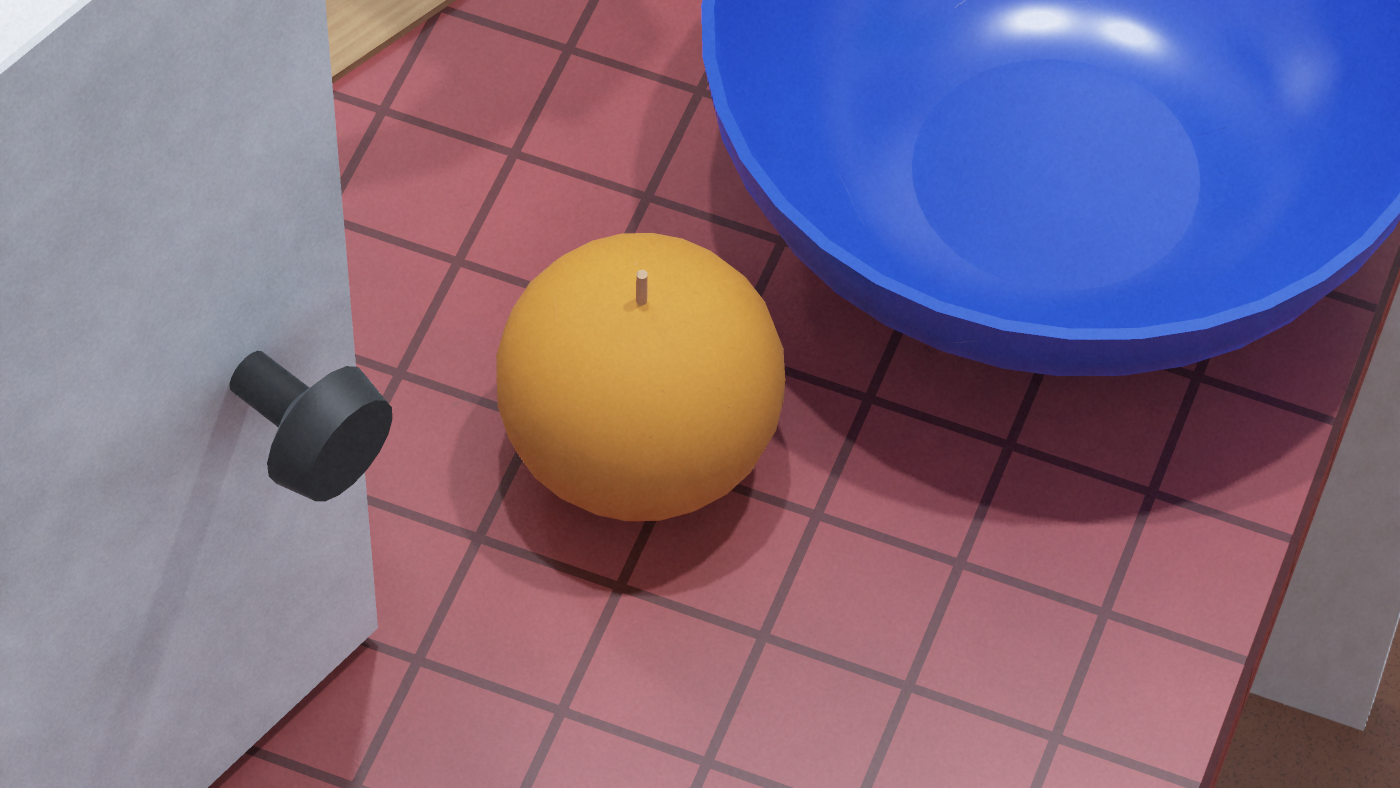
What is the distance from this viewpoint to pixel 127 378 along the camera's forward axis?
802 mm

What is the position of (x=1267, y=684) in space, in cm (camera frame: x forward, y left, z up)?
(204.4, -27.2, -13.9)

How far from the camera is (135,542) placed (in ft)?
2.769

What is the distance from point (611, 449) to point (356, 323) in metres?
0.099

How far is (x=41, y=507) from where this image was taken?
31.67 inches

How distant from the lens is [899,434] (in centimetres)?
100.3

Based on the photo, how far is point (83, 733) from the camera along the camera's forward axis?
0.875 metres

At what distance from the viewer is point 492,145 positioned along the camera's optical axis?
104.8 centimetres

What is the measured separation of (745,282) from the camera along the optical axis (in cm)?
96.8

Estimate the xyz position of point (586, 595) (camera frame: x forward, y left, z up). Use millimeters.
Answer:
(977, 26, -46)

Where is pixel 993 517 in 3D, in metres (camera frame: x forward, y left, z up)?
(0.991, -0.068, -0.029)

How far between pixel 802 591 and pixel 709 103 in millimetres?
142

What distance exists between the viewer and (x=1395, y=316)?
1779 mm

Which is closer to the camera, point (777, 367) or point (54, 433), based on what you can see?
point (54, 433)

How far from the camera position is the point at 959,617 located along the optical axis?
3.201ft

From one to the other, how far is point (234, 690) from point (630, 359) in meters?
0.113

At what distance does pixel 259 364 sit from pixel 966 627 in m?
0.211

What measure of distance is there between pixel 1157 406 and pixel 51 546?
11.93 inches

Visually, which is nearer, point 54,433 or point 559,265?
point 54,433

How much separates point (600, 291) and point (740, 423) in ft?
0.141
